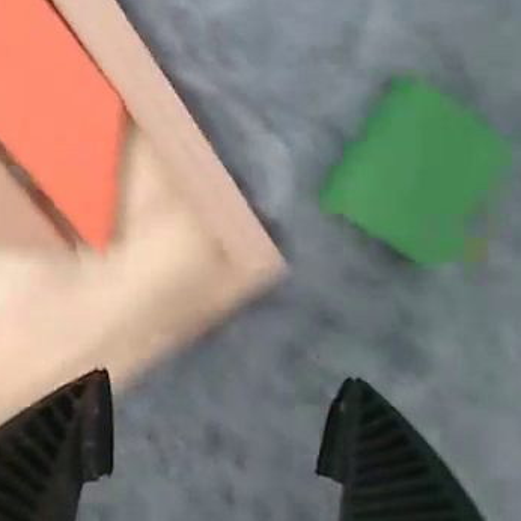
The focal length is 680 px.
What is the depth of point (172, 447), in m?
0.187
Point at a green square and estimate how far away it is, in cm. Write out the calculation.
Pixel: (410, 181)
Opposite edges: (384, 238), (459, 104)
Apparent span = sqrt((459 - 384)^2 + (238 - 104)^2) = 154 px
Physical span: about 3.5 cm
Depth = focal length * physical span / apparent span = 680 * 3.5 / 154 = 15.5 cm
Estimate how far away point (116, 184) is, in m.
0.152
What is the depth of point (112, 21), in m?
0.138
